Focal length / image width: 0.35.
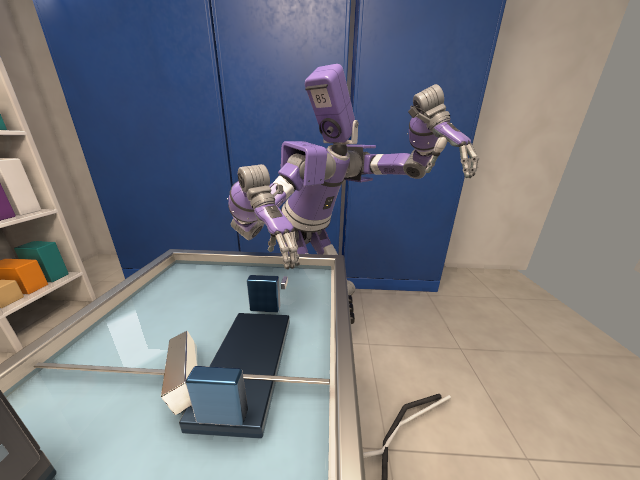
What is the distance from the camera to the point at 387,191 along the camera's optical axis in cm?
189.4

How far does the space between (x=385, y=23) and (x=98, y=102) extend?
6.659 ft

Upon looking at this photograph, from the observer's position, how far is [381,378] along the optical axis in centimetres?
141.0

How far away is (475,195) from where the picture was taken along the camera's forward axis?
2361mm

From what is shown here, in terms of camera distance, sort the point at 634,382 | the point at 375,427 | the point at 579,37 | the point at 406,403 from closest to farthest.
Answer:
the point at 375,427, the point at 406,403, the point at 634,382, the point at 579,37

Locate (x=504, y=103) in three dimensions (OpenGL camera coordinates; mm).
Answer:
(1548, 1145, -2062)

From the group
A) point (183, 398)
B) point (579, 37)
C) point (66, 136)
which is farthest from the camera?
point (66, 136)

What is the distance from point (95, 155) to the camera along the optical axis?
74.84 inches

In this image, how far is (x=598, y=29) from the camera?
185.1 centimetres

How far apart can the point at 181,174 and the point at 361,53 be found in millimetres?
1551

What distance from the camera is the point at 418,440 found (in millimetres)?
1122

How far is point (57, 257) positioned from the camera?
1.785 m

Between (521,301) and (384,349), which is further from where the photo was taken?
(521,301)

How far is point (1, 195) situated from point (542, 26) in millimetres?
3854

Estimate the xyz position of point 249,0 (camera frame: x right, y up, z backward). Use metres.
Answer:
(-0.430, 1.459, -1.498)

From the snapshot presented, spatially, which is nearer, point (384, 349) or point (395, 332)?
point (384, 349)

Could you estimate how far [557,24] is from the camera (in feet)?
6.076

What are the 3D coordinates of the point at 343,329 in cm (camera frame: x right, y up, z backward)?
(5.6, -21.2, -58.2)

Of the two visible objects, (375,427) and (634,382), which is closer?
(375,427)

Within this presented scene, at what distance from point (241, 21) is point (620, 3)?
2.714 meters

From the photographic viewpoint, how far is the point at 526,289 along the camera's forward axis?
228.5 centimetres

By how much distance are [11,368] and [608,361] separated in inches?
105.74

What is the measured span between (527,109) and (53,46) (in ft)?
11.669
